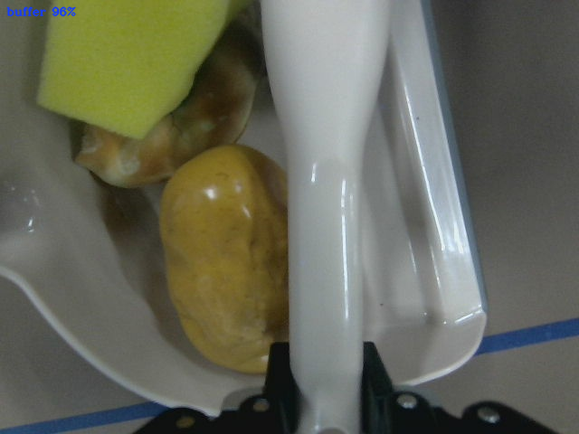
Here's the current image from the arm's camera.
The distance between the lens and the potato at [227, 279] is 14.2 cm.
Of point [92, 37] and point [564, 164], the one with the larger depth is point [564, 164].
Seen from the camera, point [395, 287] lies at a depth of 20.6 cm.
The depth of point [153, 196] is 19.7 cm.
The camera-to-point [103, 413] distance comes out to 24.9 cm.
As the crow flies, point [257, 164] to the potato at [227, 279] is 4.0 cm.
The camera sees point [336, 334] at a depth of 12.6 cm.
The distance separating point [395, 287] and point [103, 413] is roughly 18.9 cm.
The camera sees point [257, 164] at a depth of 14.0 cm.
